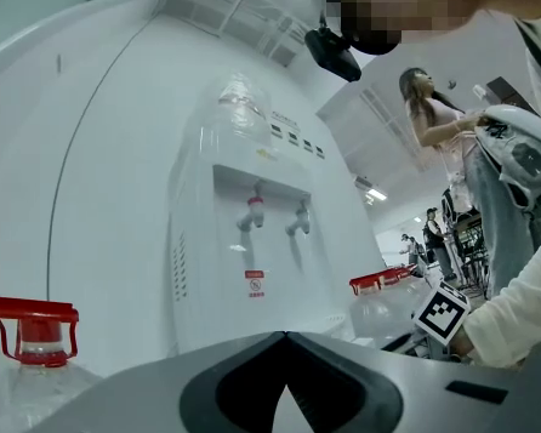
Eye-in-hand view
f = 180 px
Measured from the camera, the dispenser at pixel (x=255, y=248) is 0.313 m away.
From the viewpoint of this photo, pixel (x=211, y=290) is 0.213 m away.
In this photo, of pixel (x=275, y=285) and pixel (x=370, y=286), the one closer to the camera is pixel (x=275, y=285).
Pixel (x=382, y=181) is farther from the camera than pixel (x=297, y=151) by 4.357 m.
Between pixel (x=146, y=167) and pixel (x=409, y=211), the one more in the foreground is pixel (x=146, y=167).
The vector from pixel (x=370, y=286) to the dispenser at pixel (x=255, y=248) has a length of 0.516 m.
The vector from pixel (x=382, y=181) to pixel (x=275, y=285) has a length of 6.584 m.
